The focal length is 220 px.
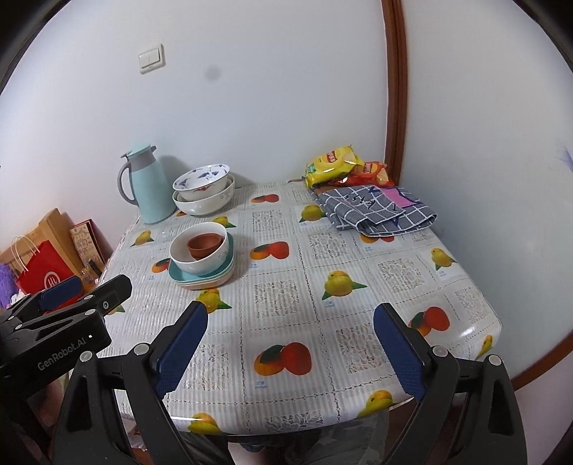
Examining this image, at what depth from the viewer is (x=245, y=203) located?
0.644 metres

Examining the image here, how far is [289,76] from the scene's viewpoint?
1.798 feet

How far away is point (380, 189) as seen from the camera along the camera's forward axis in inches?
22.52

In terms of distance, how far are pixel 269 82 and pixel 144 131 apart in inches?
17.45

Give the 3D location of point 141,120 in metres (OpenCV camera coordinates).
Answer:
(-0.497, -0.409, 0.521)

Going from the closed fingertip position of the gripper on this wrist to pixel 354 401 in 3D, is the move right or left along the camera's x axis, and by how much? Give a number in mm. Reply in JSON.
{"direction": "right", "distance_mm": 84}

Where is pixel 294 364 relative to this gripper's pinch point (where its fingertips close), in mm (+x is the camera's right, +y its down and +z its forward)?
(4, 138, 157)

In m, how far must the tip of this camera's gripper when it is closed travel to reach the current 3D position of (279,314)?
0.240

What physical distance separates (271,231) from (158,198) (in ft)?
1.250

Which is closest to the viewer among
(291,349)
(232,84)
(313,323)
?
(291,349)

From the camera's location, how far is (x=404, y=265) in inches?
16.12

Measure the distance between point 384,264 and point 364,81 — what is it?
63.0 cm

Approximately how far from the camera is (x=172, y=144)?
60.6cm

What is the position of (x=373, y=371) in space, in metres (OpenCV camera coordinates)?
(0.118, 0.183, 0.264)

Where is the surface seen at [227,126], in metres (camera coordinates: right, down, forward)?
(-0.205, -0.378, 0.616)

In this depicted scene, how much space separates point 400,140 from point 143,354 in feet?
2.909

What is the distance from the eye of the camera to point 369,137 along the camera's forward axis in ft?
2.364

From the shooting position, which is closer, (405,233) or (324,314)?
(324,314)

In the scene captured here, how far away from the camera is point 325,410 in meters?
0.231

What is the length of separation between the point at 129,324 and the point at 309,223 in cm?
47.5

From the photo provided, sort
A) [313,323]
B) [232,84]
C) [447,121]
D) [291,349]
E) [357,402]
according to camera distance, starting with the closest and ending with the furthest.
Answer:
1. [357,402]
2. [291,349]
3. [313,323]
4. [447,121]
5. [232,84]

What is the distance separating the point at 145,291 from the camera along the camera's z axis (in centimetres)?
39.7

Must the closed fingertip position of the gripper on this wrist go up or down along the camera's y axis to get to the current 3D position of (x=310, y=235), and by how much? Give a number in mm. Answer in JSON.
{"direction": "up", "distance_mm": 57}

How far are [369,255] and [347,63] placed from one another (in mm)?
633

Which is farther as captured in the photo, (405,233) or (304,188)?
(304,188)

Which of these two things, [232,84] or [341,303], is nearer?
[341,303]

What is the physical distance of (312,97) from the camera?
605 mm
